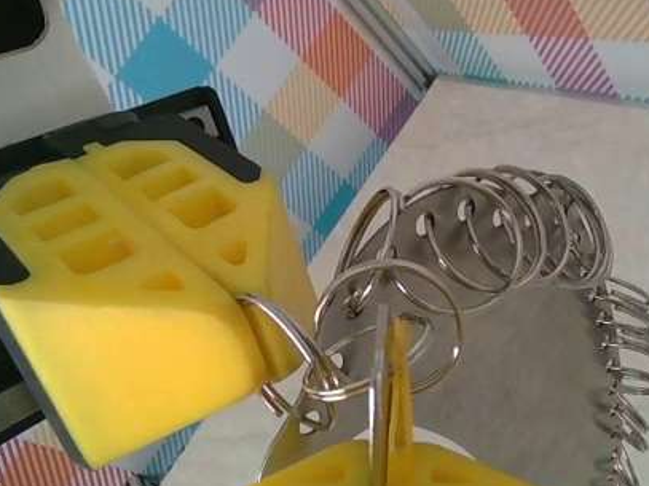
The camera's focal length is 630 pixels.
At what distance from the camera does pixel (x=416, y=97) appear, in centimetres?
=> approx. 98.5 cm
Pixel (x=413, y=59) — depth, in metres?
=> approx. 0.928 m
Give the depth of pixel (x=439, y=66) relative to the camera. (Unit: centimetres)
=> approx. 92.8 cm
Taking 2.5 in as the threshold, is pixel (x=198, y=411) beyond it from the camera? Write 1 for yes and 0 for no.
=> 1
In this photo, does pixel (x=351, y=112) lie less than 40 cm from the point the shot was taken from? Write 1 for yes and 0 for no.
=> 0
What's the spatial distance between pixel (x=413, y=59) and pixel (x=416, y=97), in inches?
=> approx. 2.9 in
